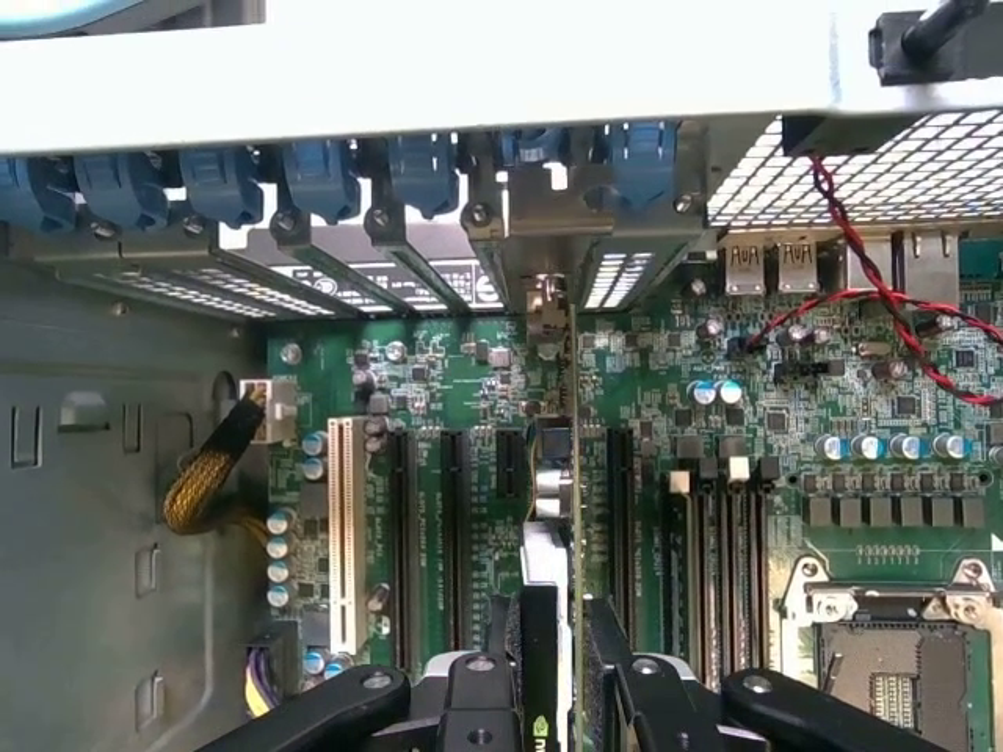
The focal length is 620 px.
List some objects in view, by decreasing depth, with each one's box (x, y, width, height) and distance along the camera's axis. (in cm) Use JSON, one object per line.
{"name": "black PCIe slot", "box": [387, 431, 33, 240], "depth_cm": 23.1}
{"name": "black PCIe slot", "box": [495, 429, 33, 71], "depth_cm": 22.7}
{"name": "green motherboard", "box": [268, 295, 735, 455], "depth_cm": 22.5}
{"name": "white PCI slot", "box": [328, 418, 40, 237], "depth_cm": 22.5}
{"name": "black PCIe slot", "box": [440, 431, 32, 219], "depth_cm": 22.4}
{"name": "black PCIe slot", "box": [607, 428, 29, 217], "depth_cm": 22.3}
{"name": "blue plastic clip", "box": [0, 158, 77, 75], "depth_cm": 11.9}
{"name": "blue plastic clip", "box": [74, 152, 95, 78], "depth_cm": 11.8}
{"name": "blue plastic clip", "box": [502, 128, 62, 38], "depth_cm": 11.8}
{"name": "blue plastic clip", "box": [179, 147, 84, 82], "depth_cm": 11.7}
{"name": "blue plastic clip", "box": [282, 139, 78, 87], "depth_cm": 11.6}
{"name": "blue plastic clip", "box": [387, 133, 72, 86], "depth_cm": 11.5}
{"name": "blue plastic clip", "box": [610, 121, 67, 89], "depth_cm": 10.9}

